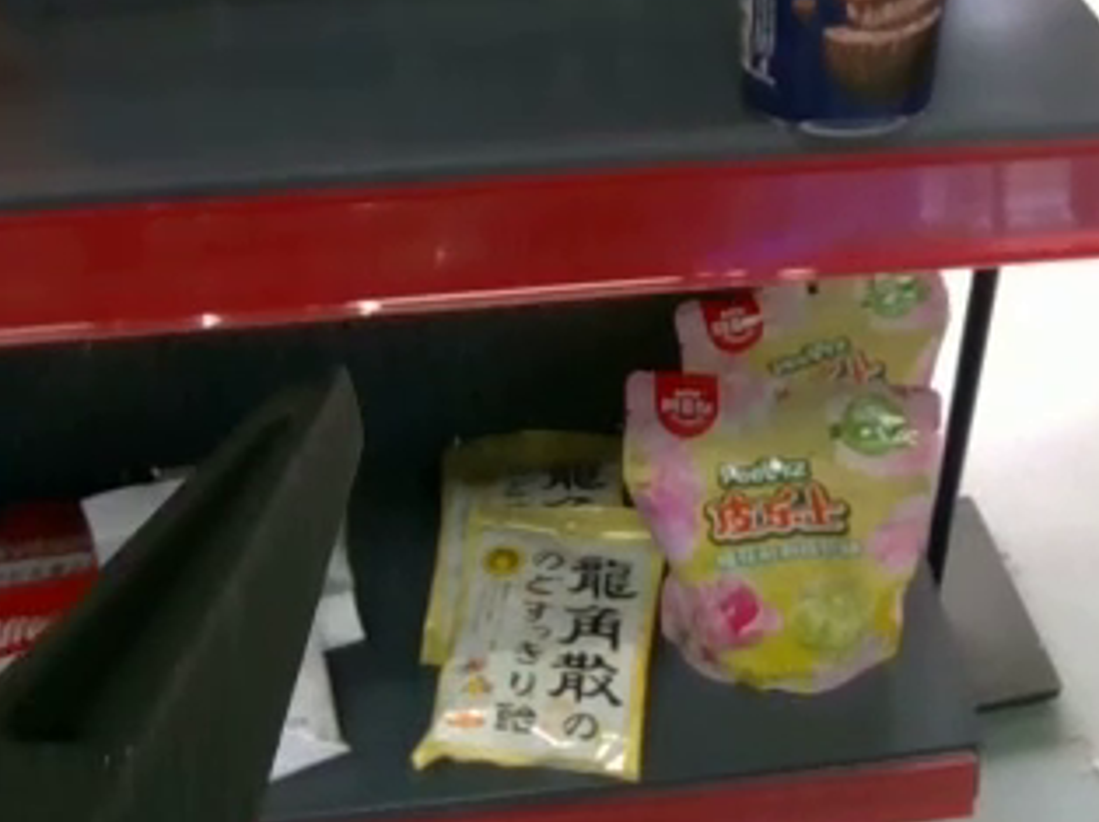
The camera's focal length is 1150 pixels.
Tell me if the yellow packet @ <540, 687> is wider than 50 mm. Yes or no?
yes
